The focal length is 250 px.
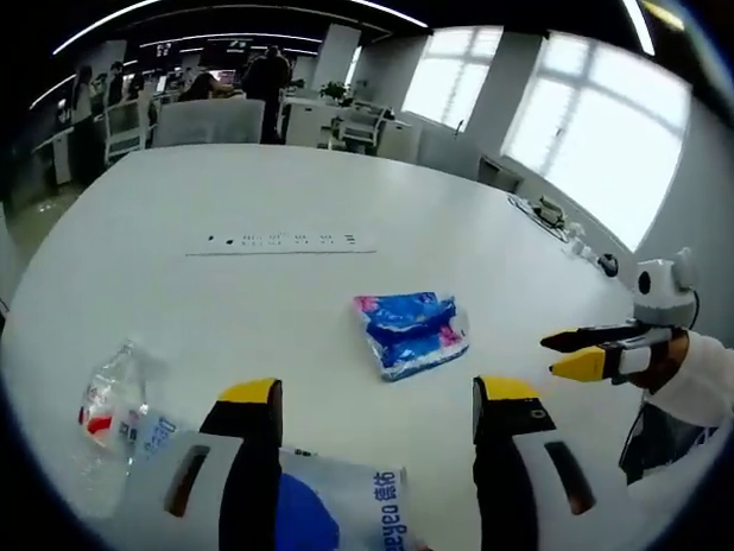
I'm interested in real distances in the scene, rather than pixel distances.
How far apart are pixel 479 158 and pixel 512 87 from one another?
65.92 inches

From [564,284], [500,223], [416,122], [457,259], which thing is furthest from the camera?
[416,122]

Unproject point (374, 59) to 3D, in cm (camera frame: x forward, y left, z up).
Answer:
(419.3, -11.0, 494.9)

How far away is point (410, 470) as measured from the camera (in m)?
0.172

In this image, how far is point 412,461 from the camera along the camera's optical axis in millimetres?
180

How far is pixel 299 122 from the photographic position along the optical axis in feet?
8.099

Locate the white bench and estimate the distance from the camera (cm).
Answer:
(228,190), 44.1 cm

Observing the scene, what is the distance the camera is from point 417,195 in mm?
681

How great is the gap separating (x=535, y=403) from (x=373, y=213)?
0.488 meters

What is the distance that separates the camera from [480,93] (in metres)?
2.227

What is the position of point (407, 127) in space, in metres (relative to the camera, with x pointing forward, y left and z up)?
(2.889, -0.527, 1.961)

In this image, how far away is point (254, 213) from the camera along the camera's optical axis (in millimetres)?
402

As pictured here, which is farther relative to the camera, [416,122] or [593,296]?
[416,122]

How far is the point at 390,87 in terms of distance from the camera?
12.940 ft

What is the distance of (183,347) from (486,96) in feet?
10.995

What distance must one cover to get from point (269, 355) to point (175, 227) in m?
0.282

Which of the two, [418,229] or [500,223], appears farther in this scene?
[500,223]

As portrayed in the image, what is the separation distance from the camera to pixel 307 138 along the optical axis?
2653 millimetres
